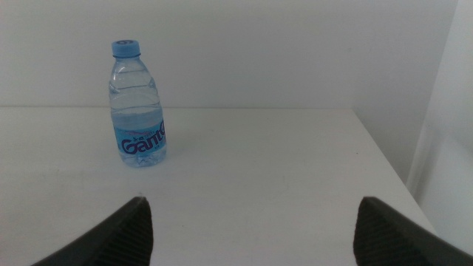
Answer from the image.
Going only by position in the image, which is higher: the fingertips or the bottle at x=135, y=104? the bottle at x=135, y=104
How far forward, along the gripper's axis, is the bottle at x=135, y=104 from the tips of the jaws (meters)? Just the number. 0.306
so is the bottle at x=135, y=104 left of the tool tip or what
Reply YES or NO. YES
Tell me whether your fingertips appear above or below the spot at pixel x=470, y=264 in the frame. above
